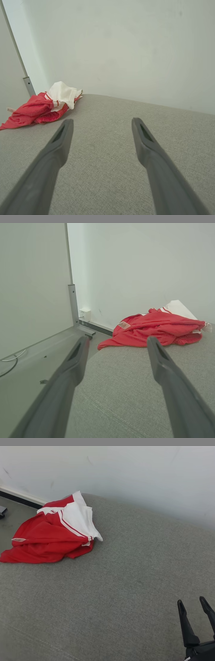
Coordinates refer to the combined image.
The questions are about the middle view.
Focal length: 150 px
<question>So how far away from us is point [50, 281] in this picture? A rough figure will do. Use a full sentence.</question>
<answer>Point [50, 281] appears at a camera distance of 81 cm.</answer>
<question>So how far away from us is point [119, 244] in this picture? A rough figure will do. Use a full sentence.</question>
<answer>Point [119, 244] appears at a camera distance of 78 cm.</answer>
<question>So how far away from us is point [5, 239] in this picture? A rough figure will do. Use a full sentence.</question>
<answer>Point [5, 239] appears at a camera distance of 60 cm.</answer>
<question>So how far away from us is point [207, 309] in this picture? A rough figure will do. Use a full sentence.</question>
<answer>Point [207, 309] appears at a camera distance of 64 cm.</answer>
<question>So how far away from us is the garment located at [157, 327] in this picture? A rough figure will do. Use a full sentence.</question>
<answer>The garment located at [157, 327] appears at a camera distance of 35 cm.</answer>
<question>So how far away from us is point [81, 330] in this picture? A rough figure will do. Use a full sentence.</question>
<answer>Point [81, 330] appears at a camera distance of 104 cm.</answer>
